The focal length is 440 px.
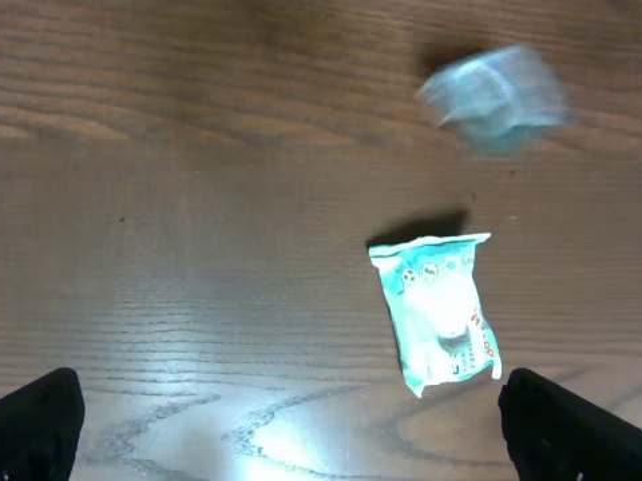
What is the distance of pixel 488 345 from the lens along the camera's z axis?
0.333m

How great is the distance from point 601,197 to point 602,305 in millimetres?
91

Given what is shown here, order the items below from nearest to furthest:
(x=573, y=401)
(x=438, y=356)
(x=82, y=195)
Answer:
(x=573, y=401), (x=82, y=195), (x=438, y=356)

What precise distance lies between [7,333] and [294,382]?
20.2 cm

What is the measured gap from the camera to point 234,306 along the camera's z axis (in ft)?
1.017

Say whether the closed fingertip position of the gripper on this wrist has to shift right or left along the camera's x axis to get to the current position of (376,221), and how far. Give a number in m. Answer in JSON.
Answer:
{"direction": "right", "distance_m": 0.049}

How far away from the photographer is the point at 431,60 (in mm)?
335

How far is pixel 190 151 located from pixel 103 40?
3.65 inches

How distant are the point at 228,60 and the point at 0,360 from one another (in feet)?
0.844

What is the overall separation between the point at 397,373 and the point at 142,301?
20.0 centimetres

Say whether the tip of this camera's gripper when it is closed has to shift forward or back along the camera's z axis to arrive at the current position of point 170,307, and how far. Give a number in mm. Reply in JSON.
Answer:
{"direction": "forward", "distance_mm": 205}

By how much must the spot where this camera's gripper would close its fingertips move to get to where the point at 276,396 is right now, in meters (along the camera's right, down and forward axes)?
(-0.026, 0.082, 0.226)

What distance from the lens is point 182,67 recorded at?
293 mm

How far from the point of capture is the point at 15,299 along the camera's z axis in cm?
27.5

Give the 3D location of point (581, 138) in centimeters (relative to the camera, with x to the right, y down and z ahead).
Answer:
(21.1, -8.3, 36.8)

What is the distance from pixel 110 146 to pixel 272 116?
0.372ft

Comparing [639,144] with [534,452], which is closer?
[534,452]

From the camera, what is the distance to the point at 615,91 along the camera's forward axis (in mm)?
373

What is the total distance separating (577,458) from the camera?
2.79 inches

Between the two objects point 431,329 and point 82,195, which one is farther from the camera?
point 431,329

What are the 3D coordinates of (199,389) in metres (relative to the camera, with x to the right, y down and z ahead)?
(-0.088, 0.108, 0.307)

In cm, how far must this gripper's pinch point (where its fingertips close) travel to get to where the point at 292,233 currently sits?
22.6

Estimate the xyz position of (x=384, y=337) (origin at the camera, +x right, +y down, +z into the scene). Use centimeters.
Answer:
(4.8, 7.4, 33.8)

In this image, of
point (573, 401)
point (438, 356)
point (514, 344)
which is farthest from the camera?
point (514, 344)

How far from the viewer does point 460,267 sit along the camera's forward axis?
1.081 feet

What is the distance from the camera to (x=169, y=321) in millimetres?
300

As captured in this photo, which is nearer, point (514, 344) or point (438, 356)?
point (438, 356)
